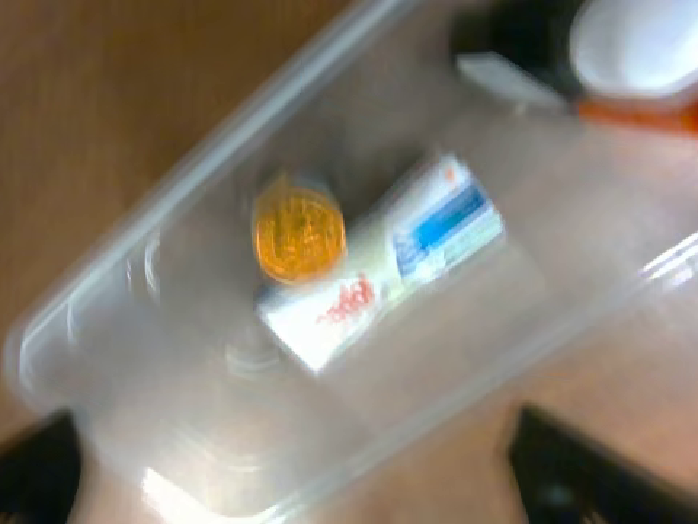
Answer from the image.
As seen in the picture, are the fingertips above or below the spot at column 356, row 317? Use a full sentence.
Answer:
The fingertips appear below the spot at column 356, row 317 in the picture.
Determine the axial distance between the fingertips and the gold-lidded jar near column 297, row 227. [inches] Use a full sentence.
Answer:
Along where the gripper points, the separation between its tips and the gold-lidded jar near column 297, row 227 is 4.6 in.
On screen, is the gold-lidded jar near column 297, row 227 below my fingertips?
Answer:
No.
